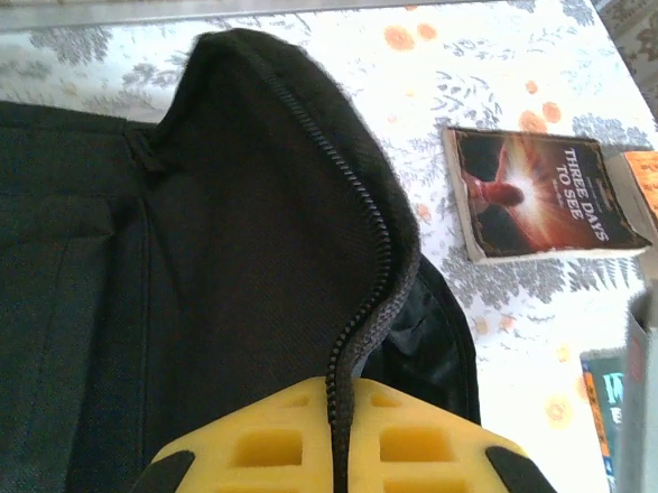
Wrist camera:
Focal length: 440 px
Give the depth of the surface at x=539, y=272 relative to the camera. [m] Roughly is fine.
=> Close to 0.44m.
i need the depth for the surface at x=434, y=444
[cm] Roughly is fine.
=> It's 7cm away.
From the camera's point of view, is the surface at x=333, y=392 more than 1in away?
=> yes
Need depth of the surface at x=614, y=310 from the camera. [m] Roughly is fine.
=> 0.45m, roughly.
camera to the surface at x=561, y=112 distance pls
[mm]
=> It's about 515mm away.
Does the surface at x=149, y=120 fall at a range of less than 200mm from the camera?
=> no
